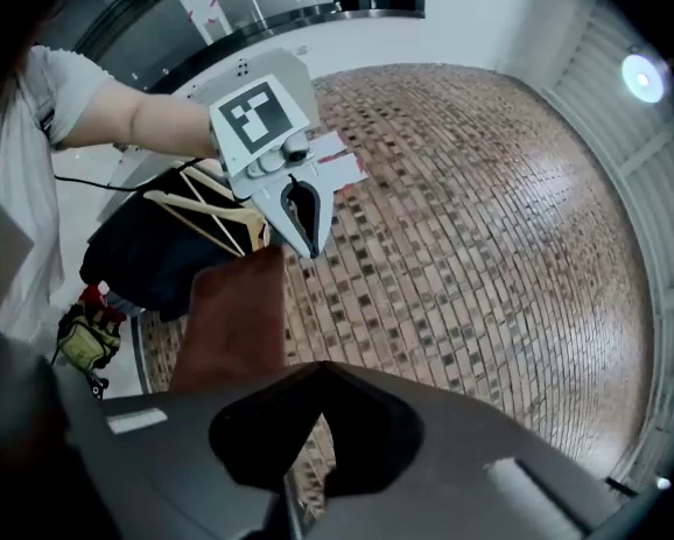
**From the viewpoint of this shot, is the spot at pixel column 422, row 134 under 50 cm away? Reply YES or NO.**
NO.

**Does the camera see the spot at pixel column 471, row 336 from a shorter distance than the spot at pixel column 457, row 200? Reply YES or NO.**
YES.

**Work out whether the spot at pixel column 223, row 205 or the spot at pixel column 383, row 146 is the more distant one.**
spot at pixel column 383, row 146

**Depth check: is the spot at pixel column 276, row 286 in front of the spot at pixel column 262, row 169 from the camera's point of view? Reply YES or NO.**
NO.

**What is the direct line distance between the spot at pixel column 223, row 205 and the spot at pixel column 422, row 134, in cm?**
118.2

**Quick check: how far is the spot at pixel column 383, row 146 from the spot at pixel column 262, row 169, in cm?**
102.7

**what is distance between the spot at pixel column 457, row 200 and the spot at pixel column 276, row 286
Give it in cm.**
96.4

